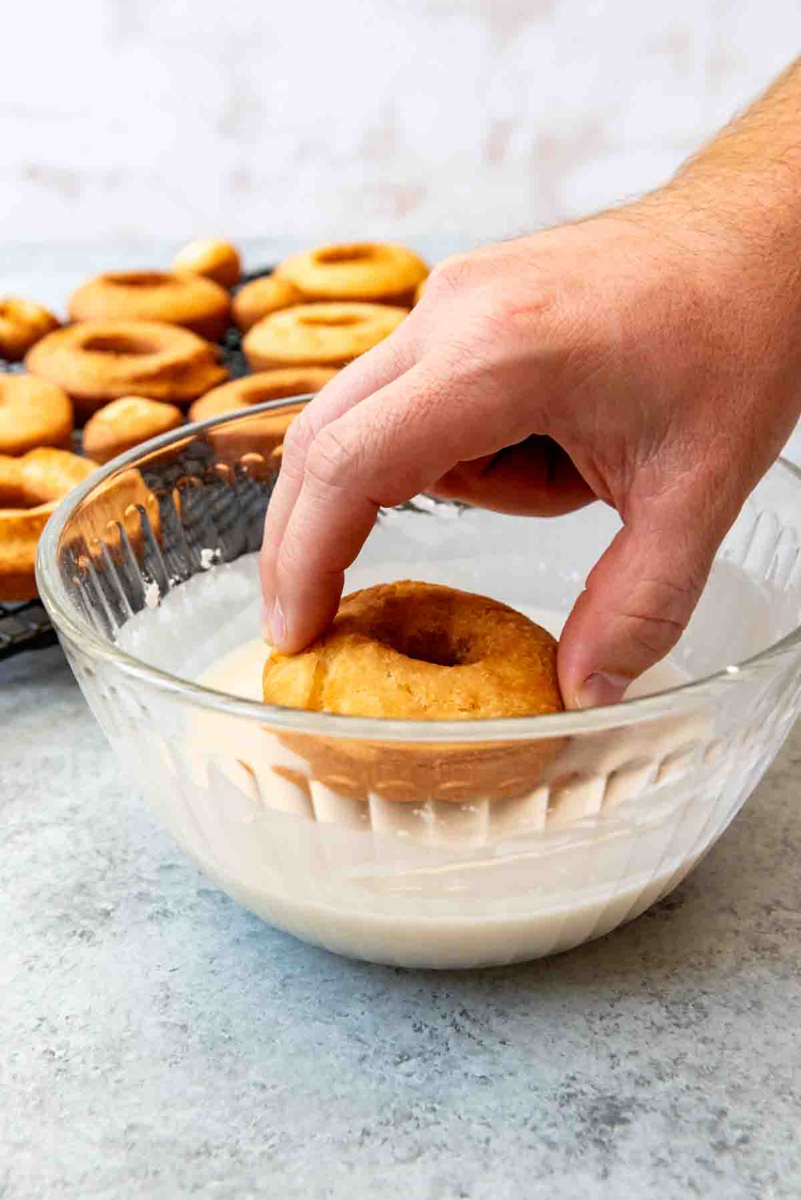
Measure the width of the doughnut located at column 422, row 683 from the image.
(A) 37 millimetres
(B) 75 millimetres

(B)

Please determine how far apart the doughnut located at column 422, row 683 and the pale doughnut located at column 126, row 362 are.
(A) 82 millimetres
(B) 380 millimetres
(C) 176 millimetres
(D) 818 millimetres

(B)

Given the pale doughnut located at column 126, row 362 and the doughnut located at column 422, row 683, return the one farther from the camera.
(A) the pale doughnut
(B) the doughnut

(A)

Compute the real length of the pale doughnut located at column 126, row 362.
(A) 46 millimetres
(B) 85 millimetres
(C) 14 millimetres
(D) 25 millimetres

(B)

